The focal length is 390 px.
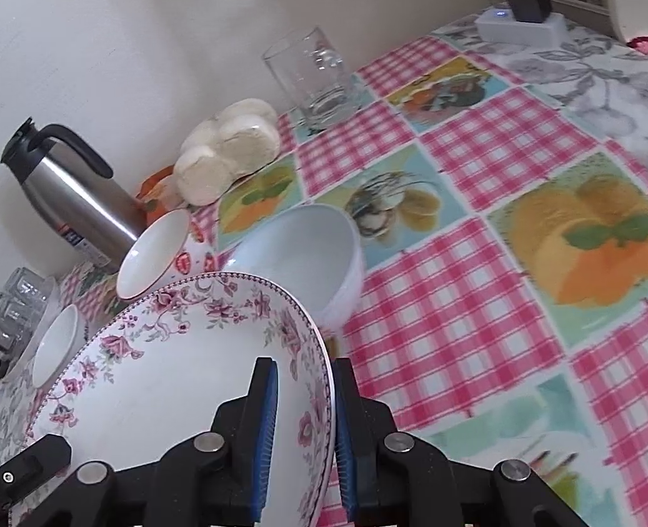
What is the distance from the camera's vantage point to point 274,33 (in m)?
0.512

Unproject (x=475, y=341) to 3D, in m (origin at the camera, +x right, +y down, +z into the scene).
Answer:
(0.088, 0.045, 0.208)

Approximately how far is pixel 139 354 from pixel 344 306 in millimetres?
120

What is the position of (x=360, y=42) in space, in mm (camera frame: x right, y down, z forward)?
(63, -350, 536)

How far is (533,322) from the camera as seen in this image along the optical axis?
0.194 meters

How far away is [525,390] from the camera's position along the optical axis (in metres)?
0.176

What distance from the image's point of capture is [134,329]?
19.4cm

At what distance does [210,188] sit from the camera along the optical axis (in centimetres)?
47.6

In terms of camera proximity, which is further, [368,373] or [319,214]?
[319,214]

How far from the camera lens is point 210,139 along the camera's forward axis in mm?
469

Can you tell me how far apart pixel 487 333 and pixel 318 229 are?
5.36 inches

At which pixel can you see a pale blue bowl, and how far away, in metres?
[304, 257], 0.282 metres

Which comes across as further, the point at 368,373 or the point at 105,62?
the point at 105,62

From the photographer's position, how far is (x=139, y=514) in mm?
60

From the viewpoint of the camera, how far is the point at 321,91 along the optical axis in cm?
43.2

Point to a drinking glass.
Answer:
[315,76]

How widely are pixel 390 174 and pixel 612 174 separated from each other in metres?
0.194

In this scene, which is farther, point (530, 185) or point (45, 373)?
point (45, 373)

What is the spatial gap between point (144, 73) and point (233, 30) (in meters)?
0.159
